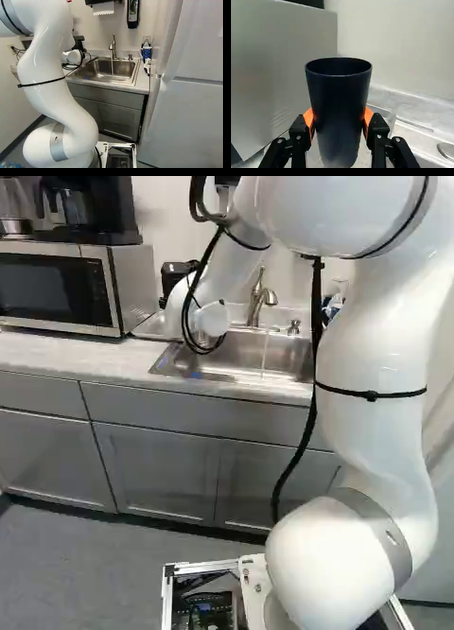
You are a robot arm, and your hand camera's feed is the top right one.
the depth at the surface at x=272, y=62 (cm)? Digits only.

21.5

Say the depth of the surface at x=241, y=30. I need it in cm. Digits only.

16.5

Can you tell me whether the surface at x=332, y=0 or the surface at x=269, y=91 is closer to the camera?

surface at x=269, y=91

The surface at x=367, y=133 from the surface at x=241, y=30, distance (cm)? Digits only.

23.3

How far is the surface at x=428, y=85 from where the picture was taken (cm)? Digits only.

35.0

Order the surface at x=268, y=47 and the surface at x=367, y=133 by distance to the camera: which is closest?

surface at x=367, y=133

